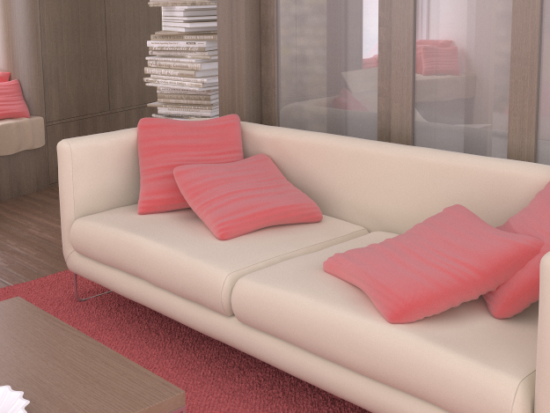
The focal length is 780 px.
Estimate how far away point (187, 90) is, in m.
5.186
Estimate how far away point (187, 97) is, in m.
5.189
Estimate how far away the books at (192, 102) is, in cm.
521.0
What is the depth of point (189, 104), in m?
5.222
